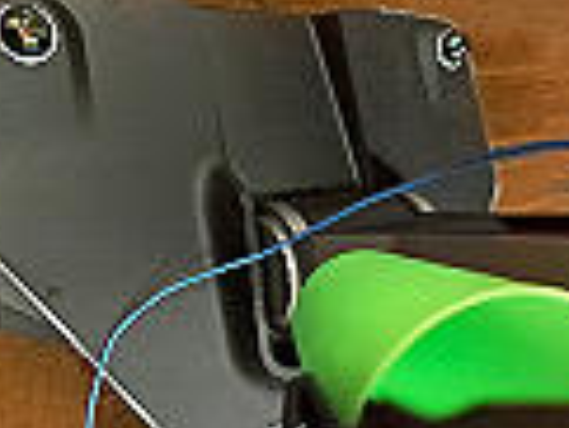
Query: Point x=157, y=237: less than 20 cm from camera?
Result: No
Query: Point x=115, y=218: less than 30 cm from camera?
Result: No
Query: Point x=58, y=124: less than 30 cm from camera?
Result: No
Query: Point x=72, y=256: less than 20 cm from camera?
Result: No
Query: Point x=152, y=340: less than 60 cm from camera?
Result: Yes
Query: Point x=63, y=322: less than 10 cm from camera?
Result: No
